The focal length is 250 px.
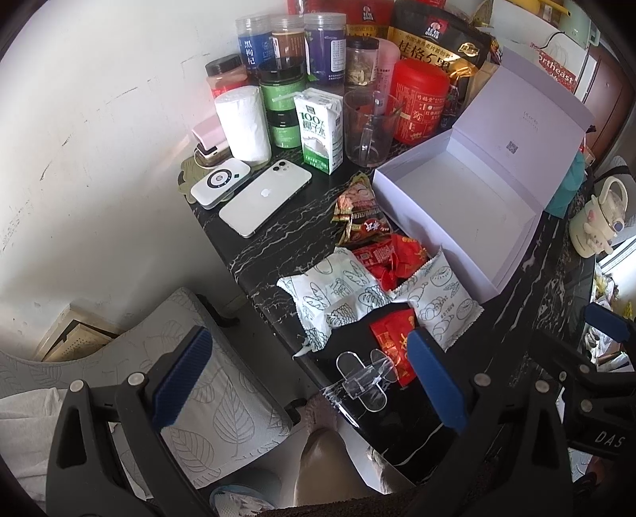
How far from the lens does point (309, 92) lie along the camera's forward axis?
0.28 meters

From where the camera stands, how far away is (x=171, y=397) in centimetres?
6.4

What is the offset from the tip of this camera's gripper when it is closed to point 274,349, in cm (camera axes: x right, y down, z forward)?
(-14.4, 35.0, 80.7)

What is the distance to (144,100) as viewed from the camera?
11.37 inches

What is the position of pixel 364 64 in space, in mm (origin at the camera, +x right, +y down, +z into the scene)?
(85, -297, 287)

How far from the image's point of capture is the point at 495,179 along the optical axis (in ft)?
1.07

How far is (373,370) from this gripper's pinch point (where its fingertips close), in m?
0.15

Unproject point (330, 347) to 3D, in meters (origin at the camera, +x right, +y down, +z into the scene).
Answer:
(0.023, 0.103, 0.258)

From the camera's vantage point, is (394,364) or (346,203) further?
(346,203)

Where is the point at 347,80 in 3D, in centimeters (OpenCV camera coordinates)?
(5.9, -28.1, 31.6)

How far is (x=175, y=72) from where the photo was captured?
27.9cm

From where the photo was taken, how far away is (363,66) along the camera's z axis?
29.1cm

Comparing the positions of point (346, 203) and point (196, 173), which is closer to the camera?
point (346, 203)

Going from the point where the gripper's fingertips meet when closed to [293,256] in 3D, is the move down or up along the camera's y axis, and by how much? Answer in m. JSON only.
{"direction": "up", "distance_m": 0.033}

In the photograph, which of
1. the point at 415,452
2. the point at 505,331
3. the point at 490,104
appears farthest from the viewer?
the point at 490,104

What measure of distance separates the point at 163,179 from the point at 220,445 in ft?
2.04

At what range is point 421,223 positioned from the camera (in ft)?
0.92

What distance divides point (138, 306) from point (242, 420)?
1.520ft

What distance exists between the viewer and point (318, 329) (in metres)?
0.23

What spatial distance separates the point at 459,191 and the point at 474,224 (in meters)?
0.07

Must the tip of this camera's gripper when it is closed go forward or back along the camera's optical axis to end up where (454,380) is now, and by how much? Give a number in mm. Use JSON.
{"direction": "back", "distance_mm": 68}

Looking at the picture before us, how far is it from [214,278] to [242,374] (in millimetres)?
363

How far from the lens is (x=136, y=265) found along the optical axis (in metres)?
0.54

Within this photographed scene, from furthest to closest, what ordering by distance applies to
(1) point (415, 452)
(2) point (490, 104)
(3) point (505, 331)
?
(2) point (490, 104), (3) point (505, 331), (1) point (415, 452)

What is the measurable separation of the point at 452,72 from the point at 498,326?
43.9 centimetres

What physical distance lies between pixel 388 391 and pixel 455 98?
0.51 m

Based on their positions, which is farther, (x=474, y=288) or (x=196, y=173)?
(x=196, y=173)
